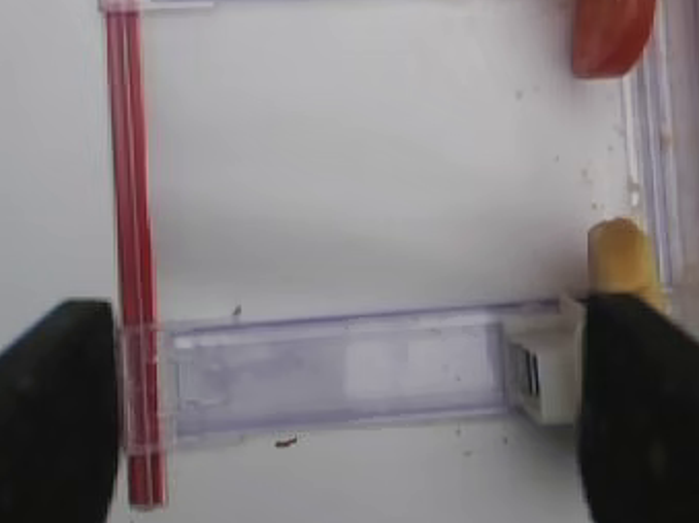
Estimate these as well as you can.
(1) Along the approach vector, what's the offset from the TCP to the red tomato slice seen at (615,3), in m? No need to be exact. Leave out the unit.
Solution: 0.17
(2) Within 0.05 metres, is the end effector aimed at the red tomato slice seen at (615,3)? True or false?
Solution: False.
